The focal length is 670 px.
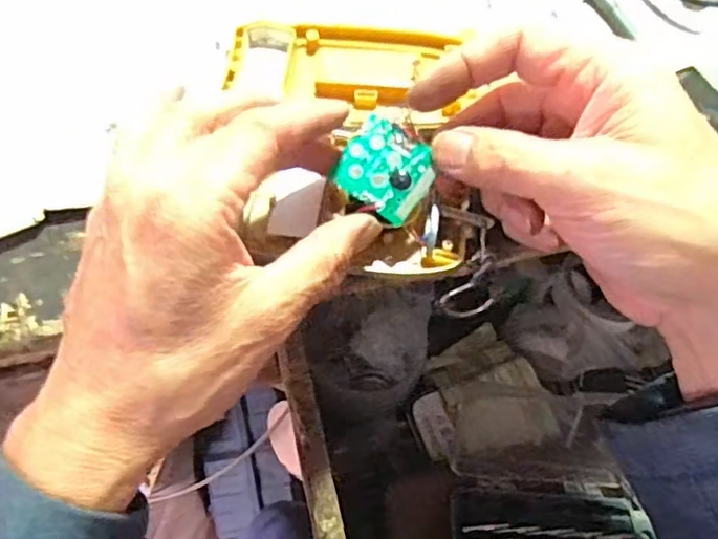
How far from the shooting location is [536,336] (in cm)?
45.1

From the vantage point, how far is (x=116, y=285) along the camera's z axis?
213mm

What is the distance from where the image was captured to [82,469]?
8.41 inches

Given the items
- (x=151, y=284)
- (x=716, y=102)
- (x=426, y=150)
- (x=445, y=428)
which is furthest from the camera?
(x=445, y=428)

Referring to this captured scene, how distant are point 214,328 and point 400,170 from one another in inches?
4.11

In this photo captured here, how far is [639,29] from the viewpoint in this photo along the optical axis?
14.25 inches

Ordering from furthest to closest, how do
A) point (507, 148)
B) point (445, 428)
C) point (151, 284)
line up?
point (445, 428), point (507, 148), point (151, 284)

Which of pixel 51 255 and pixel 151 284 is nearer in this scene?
pixel 151 284

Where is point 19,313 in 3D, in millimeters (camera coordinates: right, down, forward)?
(-141, 18, 273)

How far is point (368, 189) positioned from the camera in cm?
27.6

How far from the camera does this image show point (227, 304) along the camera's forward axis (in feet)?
0.739

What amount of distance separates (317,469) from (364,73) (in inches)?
7.82

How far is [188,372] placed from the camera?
0.720ft

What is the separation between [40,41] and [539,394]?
0.359m

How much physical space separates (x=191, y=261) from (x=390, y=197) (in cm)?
9.6

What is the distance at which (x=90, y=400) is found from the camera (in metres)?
0.218

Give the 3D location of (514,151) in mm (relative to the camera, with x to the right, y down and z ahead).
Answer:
(56, -43, 249)

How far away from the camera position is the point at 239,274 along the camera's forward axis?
231 millimetres

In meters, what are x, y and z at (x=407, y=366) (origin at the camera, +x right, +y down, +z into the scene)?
(0.029, 0.060, 0.416)

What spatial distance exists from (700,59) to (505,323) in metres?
0.193

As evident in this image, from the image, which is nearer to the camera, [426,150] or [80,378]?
[80,378]

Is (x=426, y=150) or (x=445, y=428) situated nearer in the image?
(x=426, y=150)

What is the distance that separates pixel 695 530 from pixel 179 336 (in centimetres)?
20.6
